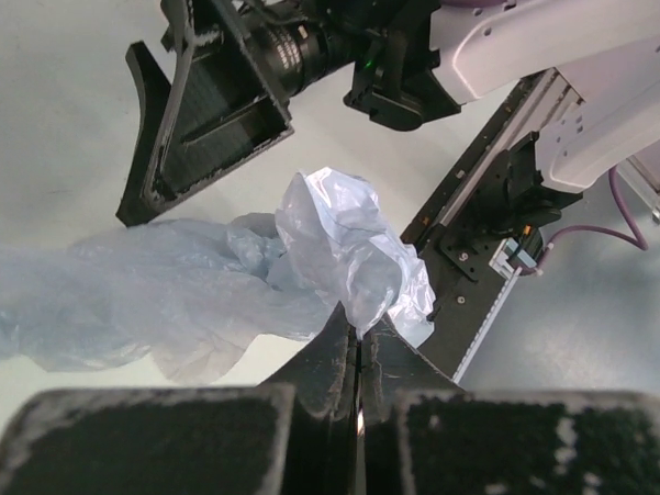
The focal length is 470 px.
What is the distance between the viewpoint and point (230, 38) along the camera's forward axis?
0.811 feet

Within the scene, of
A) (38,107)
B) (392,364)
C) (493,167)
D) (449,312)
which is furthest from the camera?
(493,167)

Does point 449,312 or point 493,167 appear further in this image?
point 493,167

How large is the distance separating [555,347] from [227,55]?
547 millimetres

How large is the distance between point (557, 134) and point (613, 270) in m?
0.340

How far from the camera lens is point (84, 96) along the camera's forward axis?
0.477m

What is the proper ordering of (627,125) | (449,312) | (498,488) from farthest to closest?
(449,312) → (627,125) → (498,488)

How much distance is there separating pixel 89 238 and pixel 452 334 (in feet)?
1.293

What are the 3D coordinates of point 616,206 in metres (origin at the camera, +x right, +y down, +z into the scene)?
(0.457, -0.065, 0.715)

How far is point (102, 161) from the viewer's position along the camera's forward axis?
468 millimetres

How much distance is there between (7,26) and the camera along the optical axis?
0.469 m

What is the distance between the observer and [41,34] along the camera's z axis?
47.8 cm

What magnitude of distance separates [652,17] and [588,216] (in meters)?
0.480

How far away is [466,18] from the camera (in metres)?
0.302

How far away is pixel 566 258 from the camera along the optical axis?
0.649 metres

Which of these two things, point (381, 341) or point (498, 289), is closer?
point (381, 341)

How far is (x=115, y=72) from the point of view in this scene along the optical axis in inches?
19.45

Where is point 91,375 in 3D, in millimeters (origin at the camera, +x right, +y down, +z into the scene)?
(-204, 111, 419)

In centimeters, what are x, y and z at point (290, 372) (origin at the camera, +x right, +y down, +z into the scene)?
(-0.7, 2.3, 8.7)

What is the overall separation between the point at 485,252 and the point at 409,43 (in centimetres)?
34.4

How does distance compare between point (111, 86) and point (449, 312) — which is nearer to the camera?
point (111, 86)

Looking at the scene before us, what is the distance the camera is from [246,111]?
0.256 metres

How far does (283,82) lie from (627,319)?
0.629 meters
